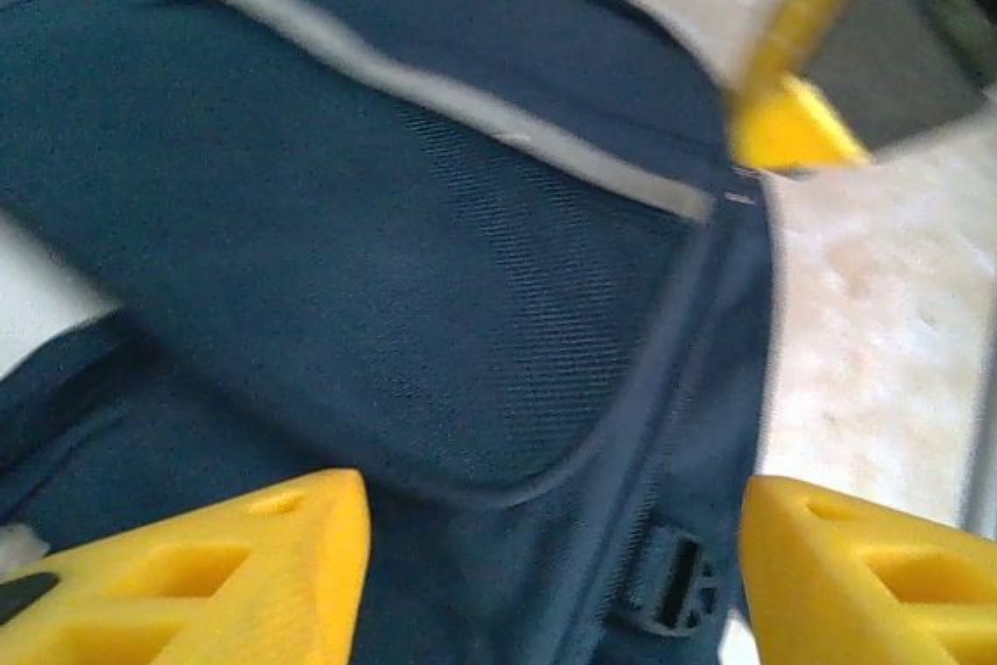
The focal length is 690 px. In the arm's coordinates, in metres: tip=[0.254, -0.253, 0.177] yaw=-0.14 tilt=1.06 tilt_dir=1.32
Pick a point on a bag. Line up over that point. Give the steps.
Bag: pixel (413, 212)
Going straight down, the gripper lands at: (499, 576)
Gap right in the picture ≈ -0.028 m
Gap up in the picture ≈ 0.088 m
Picture right, in the arm's axes = (cos(yaw), sin(yaw)) = (cos(-0.14), sin(-0.14)) = (0.990, -0.140)
Picture up, in the arm's axes = (-sin(yaw), cos(yaw)) = (0.140, 0.990)
Move = gap right × picture right + gap up × picture up = -0.028 × (0.990, -0.140) + 0.088 × (0.140, 0.990) = (-0.015, 0.091) m
New position = tip + move = (0.254, -0.253) + (-0.015, 0.091) = (0.239, -0.162) m
Length of the move = √((-0.015)² + 0.091²) = 0.092 m
Lined up before moving (within 0.02 m)? 0.092 ≥ 0.02, so no
